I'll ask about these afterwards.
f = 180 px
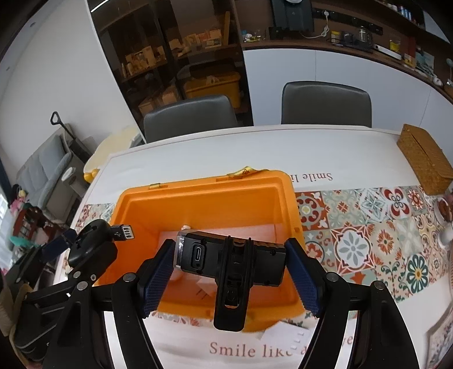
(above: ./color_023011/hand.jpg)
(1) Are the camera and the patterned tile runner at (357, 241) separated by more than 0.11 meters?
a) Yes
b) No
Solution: a) Yes
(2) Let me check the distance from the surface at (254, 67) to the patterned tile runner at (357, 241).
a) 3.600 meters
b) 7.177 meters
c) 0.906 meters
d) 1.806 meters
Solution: c) 0.906 meters
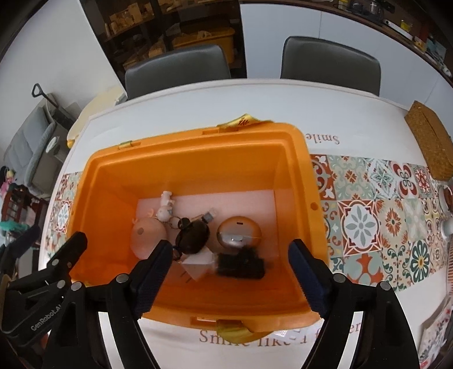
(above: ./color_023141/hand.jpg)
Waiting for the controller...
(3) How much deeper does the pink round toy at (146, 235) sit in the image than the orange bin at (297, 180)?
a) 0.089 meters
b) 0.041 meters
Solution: a) 0.089 meters
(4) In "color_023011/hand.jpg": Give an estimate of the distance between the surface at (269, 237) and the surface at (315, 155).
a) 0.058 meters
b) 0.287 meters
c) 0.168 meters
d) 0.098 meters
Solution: b) 0.287 meters
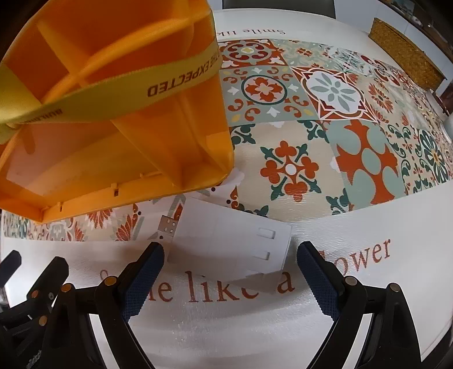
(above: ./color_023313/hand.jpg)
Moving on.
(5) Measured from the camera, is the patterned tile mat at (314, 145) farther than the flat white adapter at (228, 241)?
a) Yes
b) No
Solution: a) Yes
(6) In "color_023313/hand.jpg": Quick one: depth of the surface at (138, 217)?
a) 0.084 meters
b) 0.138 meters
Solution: b) 0.138 meters
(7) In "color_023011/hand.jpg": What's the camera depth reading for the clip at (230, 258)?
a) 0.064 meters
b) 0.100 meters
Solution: b) 0.100 meters
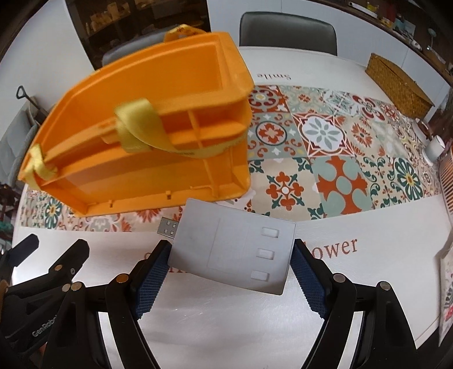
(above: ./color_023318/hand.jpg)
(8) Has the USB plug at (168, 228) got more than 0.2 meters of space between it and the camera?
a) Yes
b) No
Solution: b) No
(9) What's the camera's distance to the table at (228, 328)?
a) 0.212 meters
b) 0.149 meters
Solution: b) 0.149 meters
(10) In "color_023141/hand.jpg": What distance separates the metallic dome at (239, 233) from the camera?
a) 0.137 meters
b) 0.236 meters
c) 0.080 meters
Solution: b) 0.236 meters
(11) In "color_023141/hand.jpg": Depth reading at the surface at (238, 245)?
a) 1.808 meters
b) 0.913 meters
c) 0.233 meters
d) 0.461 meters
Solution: c) 0.233 meters
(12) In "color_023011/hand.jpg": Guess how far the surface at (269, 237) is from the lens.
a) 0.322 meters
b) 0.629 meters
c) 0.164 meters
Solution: a) 0.322 meters
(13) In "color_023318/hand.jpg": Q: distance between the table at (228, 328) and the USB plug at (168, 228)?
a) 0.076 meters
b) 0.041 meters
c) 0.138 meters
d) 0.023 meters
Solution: c) 0.138 meters
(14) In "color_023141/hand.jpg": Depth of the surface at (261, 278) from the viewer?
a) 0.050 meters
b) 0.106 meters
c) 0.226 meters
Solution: c) 0.226 meters
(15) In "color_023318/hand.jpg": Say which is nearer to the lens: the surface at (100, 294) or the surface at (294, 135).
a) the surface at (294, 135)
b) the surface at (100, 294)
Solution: b) the surface at (100, 294)
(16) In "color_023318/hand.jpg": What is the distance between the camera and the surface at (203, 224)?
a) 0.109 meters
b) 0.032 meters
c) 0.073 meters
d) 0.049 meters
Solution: a) 0.109 meters
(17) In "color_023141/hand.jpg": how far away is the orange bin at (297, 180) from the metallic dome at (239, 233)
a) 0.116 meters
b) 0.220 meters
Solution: a) 0.116 meters
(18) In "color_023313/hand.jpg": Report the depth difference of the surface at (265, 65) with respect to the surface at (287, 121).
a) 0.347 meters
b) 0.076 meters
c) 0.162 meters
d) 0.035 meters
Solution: d) 0.035 meters
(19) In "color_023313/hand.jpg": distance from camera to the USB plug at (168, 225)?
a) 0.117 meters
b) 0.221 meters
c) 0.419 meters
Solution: a) 0.117 meters
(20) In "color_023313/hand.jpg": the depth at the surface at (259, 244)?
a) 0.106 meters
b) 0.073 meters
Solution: a) 0.106 meters
